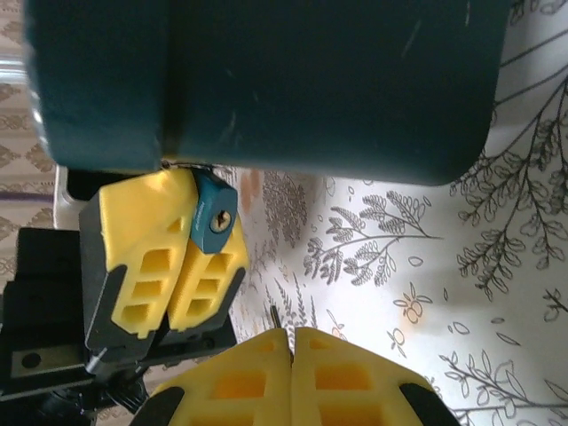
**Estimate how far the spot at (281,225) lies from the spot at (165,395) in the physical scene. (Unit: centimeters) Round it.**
18

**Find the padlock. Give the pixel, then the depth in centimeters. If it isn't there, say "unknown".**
(212,218), 12 centimeters

